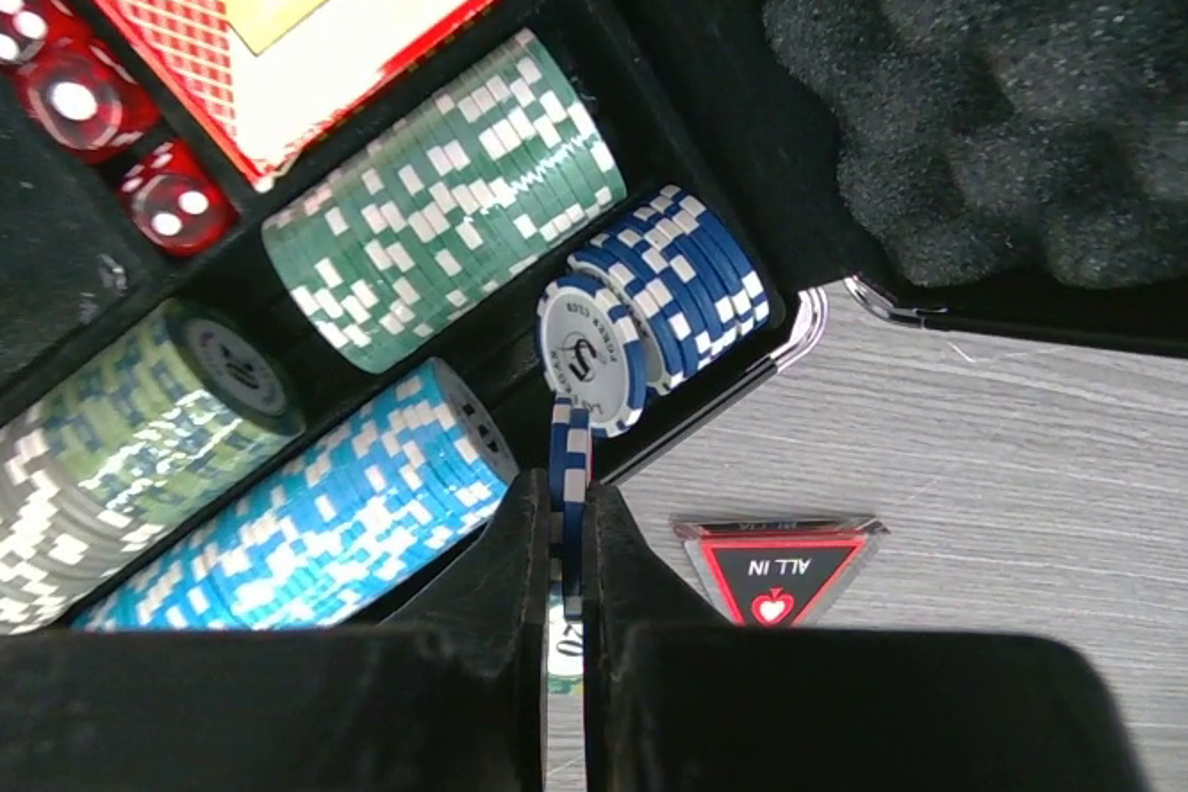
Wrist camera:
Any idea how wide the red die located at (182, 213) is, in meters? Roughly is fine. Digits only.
0.02
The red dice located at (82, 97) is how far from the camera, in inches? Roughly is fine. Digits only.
6
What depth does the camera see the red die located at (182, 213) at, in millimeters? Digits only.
158
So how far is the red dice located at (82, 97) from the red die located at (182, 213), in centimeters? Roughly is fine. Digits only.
3
